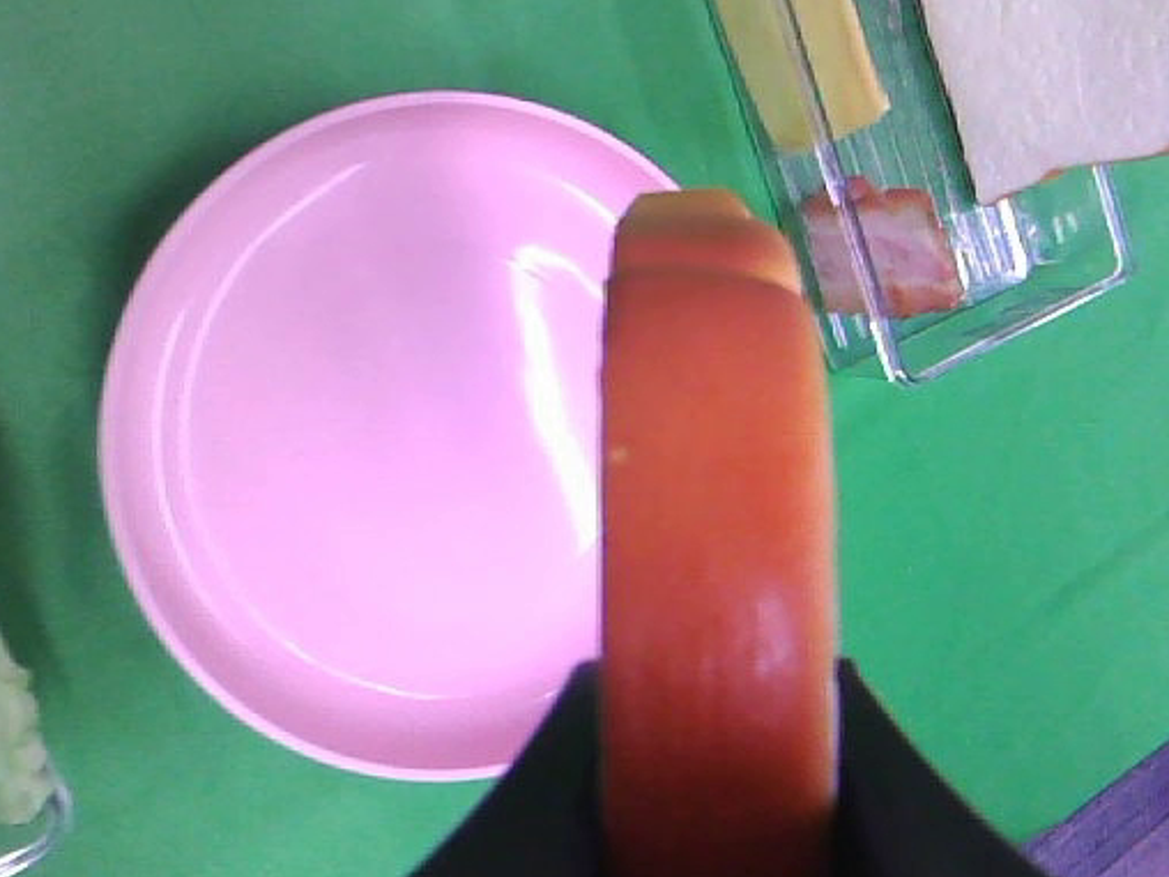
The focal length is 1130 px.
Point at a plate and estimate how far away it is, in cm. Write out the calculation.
Pixel: (353, 410)
Edge pixels: (313, 755), (417, 96)
Apparent size = √((417 − 313)² + (755 − 96)²) = 667 px
Real size ≈ 19.0 cm
Distance from the camera = focal length × real size ÷ apparent size = 1130 × 19.0 ÷ 667 = 32.2 cm
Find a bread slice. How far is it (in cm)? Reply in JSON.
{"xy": [1080, 49], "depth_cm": 42.3}
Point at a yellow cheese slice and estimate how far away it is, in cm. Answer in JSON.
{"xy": [854, 100], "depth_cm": 37.0}
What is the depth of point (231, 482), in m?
0.323
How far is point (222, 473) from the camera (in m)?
0.322
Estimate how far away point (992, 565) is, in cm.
49.3
